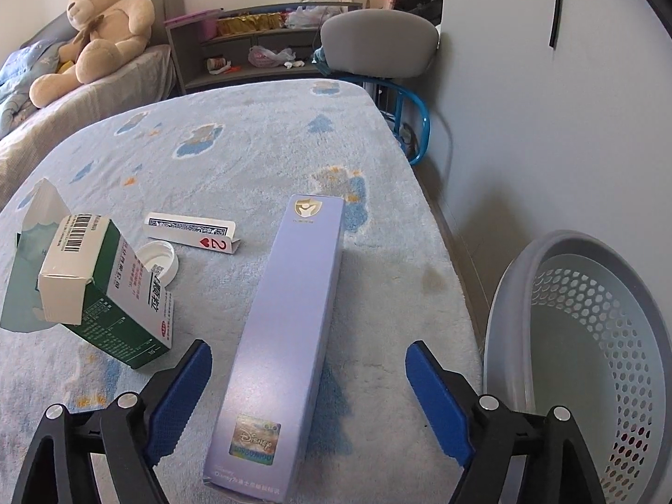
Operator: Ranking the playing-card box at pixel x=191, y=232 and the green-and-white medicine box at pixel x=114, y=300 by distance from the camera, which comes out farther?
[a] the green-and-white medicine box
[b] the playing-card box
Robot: [b] the playing-card box
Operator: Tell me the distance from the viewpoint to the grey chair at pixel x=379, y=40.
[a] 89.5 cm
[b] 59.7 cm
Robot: [b] 59.7 cm
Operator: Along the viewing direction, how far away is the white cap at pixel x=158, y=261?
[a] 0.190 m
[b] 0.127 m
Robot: [a] 0.190 m
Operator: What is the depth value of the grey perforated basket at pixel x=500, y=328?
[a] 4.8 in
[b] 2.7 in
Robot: [a] 4.8 in
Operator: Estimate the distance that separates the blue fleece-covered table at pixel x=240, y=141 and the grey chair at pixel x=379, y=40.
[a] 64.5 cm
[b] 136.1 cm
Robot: [a] 64.5 cm
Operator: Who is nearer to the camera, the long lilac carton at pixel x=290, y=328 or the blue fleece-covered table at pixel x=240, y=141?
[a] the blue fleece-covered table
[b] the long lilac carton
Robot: [b] the long lilac carton
